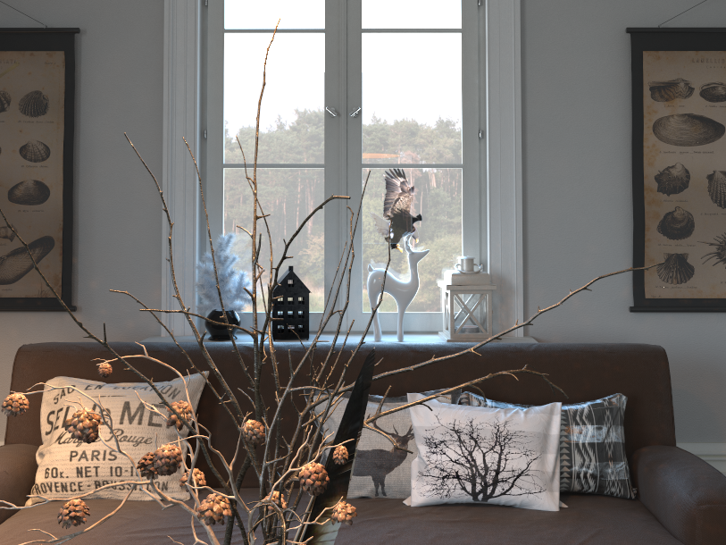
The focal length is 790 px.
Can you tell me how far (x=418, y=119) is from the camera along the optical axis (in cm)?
318

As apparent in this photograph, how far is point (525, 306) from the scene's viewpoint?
3.18 meters

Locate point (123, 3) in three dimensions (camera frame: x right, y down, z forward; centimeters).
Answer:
(-96, -108, 315)

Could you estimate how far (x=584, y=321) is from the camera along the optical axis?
317cm

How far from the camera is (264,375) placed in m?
2.60

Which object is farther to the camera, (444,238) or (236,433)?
(444,238)

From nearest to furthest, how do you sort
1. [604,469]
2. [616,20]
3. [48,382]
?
[604,469], [48,382], [616,20]

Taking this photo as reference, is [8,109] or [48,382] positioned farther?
[8,109]

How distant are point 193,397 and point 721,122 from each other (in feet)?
7.35

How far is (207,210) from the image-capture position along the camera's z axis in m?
3.23

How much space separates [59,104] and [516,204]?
1.86 meters

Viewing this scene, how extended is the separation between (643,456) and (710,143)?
1.33 m

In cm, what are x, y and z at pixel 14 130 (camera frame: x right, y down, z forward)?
(-139, -57, 316)

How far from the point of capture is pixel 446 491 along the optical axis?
7.42 feet

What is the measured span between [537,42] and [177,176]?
5.03 feet

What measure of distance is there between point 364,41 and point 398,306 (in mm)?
1083

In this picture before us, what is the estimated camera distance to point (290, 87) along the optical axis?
10.5 feet

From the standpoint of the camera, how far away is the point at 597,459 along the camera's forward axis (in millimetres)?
2367

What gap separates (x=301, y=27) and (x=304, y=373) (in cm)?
144

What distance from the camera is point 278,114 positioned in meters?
3.20

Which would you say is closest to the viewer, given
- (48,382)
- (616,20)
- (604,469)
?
(604,469)

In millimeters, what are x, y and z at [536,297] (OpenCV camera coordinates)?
(694, 98, 3174)

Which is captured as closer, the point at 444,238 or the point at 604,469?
the point at 604,469
